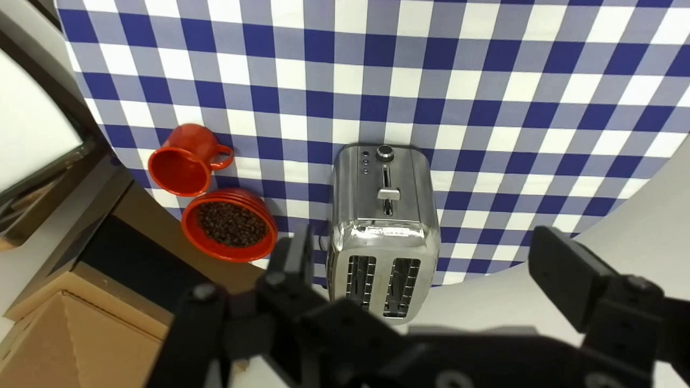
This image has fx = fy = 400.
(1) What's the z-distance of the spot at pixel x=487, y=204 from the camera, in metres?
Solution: Approximately 0.684 m
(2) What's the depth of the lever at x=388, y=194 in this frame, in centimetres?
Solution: Approximately 50.8 cm
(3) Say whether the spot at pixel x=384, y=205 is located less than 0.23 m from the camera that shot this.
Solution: No
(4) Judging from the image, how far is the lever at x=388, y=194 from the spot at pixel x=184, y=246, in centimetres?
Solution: Approximately 82.7 cm
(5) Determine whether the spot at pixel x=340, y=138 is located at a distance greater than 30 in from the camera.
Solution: No
